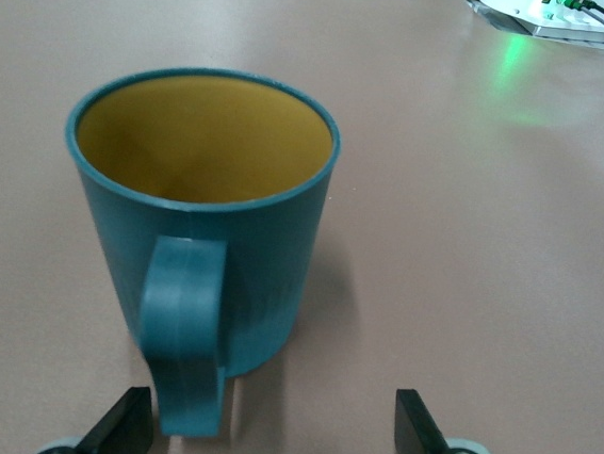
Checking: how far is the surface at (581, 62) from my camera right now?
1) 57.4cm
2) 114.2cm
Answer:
1) 57.4cm
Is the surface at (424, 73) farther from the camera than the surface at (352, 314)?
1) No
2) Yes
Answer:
2) Yes
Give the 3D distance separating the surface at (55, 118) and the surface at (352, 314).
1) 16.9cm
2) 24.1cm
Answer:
2) 24.1cm
